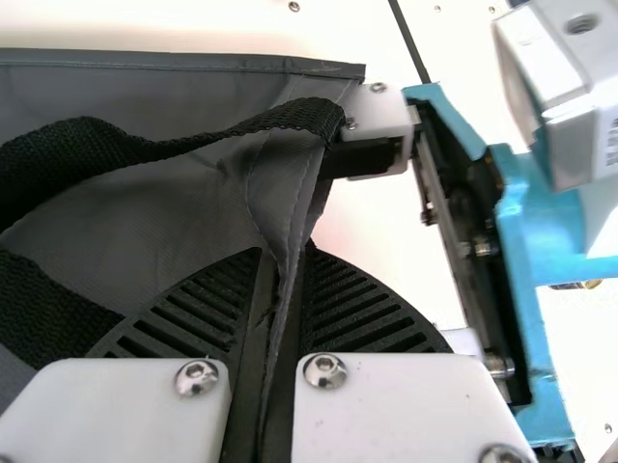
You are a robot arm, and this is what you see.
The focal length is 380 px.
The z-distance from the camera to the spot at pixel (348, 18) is 470mm.
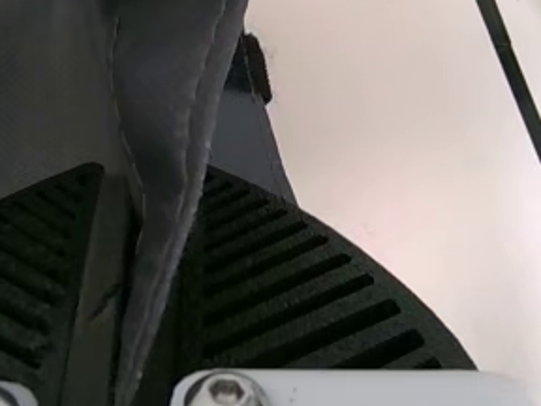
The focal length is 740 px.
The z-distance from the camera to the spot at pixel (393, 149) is 471mm.
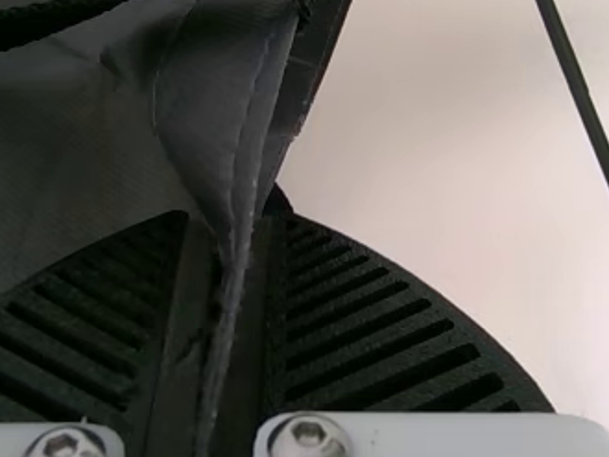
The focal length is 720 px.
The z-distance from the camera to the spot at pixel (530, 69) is 486mm.
